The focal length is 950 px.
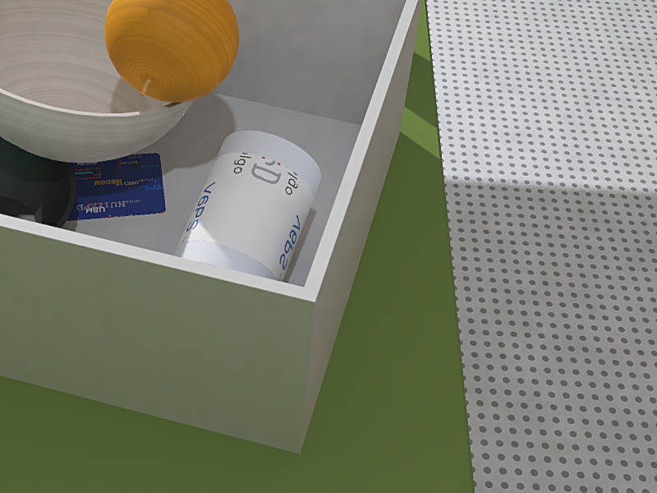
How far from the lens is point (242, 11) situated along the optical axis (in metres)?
0.603

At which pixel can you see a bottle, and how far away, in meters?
[252, 205], 0.492 meters

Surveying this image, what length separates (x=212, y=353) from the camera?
0.431 m

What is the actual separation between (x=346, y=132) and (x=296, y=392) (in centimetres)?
25.0

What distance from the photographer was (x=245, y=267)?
0.480m

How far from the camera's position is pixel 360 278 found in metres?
0.556

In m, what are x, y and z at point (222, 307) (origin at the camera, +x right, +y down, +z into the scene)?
(-0.045, 0.026, 0.405)

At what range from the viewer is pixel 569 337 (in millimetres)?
1389

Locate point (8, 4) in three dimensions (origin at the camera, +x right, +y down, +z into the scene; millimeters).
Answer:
(-194, -147, 577)

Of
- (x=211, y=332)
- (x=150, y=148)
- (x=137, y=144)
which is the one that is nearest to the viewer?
(x=211, y=332)

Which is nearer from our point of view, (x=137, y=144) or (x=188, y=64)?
(x=188, y=64)

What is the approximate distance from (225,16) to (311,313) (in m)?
0.185

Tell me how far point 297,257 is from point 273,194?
0.071m

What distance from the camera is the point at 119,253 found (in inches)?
15.62

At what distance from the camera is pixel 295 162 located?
511mm

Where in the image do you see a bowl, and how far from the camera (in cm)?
(72,77), 60.5 cm

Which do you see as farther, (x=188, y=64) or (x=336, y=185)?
(x=336, y=185)

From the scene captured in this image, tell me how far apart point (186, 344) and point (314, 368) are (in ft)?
0.199

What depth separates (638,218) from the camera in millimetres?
1569
